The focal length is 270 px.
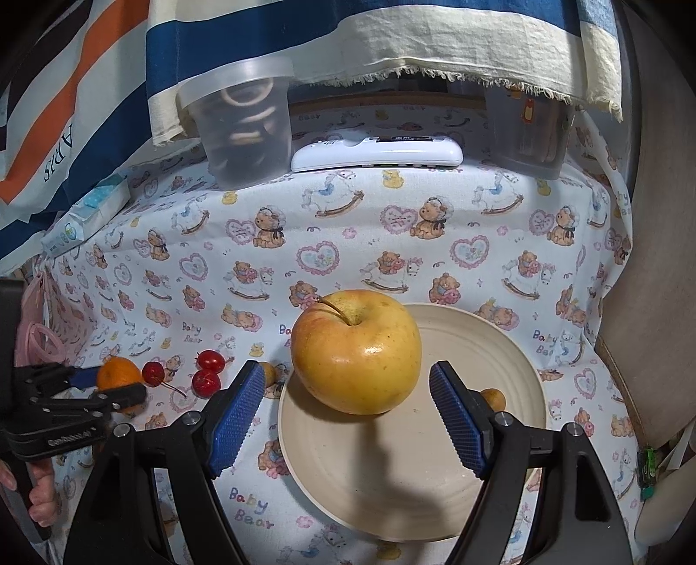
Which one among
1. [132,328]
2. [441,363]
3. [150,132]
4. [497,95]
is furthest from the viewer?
[132,328]

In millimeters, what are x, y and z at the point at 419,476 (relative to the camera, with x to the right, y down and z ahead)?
(48, 122, 143)

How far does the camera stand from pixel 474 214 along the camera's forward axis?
0.189 metres

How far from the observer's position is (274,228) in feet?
0.691

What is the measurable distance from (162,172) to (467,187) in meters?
0.397

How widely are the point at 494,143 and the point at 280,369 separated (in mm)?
285

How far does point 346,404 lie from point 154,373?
0.205 m

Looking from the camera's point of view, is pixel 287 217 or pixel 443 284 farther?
pixel 443 284

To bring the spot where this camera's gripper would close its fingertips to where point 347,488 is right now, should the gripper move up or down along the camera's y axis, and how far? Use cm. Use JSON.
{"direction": "down", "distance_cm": 9.0}

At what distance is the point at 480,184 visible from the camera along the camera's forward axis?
175 mm

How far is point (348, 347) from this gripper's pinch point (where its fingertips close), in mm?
21

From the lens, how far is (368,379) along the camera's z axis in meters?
0.145

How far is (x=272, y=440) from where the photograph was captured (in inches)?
6.89

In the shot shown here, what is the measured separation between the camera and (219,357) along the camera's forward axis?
22.9cm

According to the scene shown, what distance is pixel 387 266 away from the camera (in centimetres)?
22.7

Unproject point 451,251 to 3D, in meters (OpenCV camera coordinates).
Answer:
(0.089, -0.035, 0.216)

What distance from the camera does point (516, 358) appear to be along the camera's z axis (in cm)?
18.3

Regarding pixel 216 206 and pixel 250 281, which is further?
pixel 250 281

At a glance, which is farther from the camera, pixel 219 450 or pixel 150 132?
pixel 150 132

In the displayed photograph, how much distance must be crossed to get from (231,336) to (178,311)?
0.270ft

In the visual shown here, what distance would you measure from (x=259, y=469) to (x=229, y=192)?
221 mm

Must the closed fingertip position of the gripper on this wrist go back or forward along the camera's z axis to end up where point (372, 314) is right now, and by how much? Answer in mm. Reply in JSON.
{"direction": "forward", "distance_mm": 37}

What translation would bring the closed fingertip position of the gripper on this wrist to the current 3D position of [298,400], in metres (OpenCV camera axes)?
(-0.038, 0.044, 0.058)

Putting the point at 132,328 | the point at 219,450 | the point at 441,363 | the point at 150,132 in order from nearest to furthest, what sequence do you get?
the point at 219,450, the point at 441,363, the point at 150,132, the point at 132,328

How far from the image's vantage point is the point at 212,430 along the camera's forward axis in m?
0.065

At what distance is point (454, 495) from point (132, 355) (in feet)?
1.221

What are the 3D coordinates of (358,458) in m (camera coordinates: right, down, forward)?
(0.007, 0.114, 0.158)
